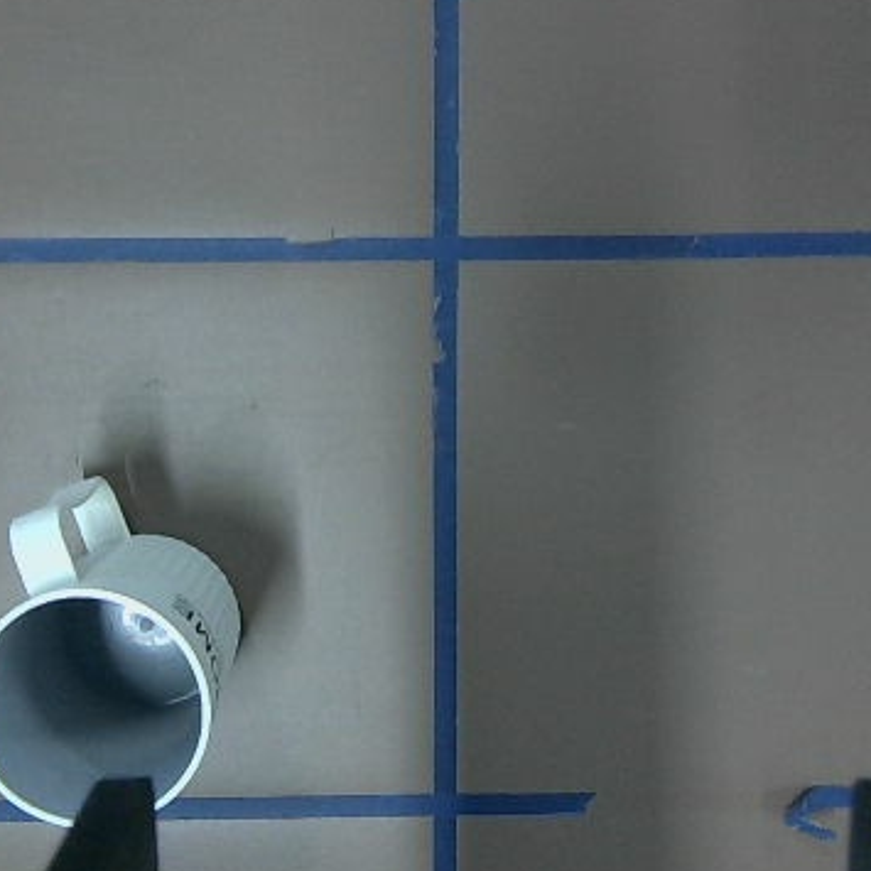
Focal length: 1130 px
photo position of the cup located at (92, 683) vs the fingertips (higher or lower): Higher
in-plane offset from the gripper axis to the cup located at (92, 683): Left: 0.137 meters, down: 0.085 meters
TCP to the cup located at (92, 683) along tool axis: 0.281 meters
